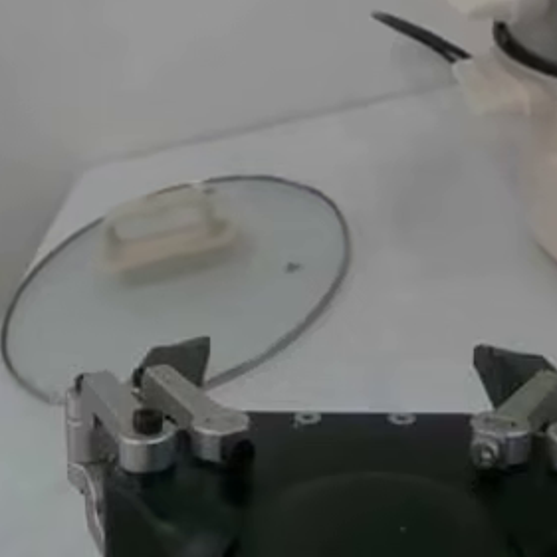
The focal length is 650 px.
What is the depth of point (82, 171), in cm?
74.5
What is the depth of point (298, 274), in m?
0.478
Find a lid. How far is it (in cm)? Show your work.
Position in the image: (215, 258)
Edges: (4, 321), (348, 256)
Apparent size = √((348 - 4)² + (321 - 256)²) = 350 px
Physical size ≈ 27.5 cm
Depth = focal length · physical size / apparent size = 650 · 27.5 / 350 = 51.1 cm
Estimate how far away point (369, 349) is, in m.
0.404
